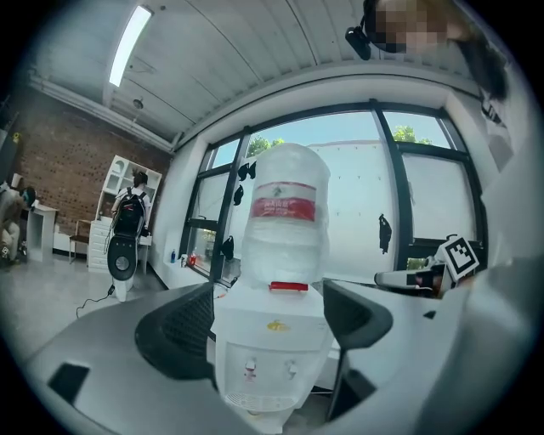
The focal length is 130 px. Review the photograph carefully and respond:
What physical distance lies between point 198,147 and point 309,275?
265.7 cm

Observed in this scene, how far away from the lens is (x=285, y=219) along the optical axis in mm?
312

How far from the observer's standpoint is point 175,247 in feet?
5.742

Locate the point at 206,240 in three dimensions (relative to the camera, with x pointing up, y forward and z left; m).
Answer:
(-0.321, 1.671, 0.913)

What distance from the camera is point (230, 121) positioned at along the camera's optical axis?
1632 millimetres

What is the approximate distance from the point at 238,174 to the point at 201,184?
89.1cm

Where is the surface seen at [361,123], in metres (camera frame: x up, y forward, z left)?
(0.984, 0.988, -0.938)

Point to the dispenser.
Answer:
(270, 358)

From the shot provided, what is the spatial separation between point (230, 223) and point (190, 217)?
2.995 ft

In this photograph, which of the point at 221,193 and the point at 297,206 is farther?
the point at 221,193

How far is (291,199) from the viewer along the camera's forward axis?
32.2 cm

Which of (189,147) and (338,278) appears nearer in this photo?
(338,278)

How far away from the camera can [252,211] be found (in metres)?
0.369

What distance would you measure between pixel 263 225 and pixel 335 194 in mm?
902

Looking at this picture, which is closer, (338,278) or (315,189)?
(315,189)

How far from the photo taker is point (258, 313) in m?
0.243

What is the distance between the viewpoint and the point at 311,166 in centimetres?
35.5

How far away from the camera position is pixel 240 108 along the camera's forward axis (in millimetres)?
1470
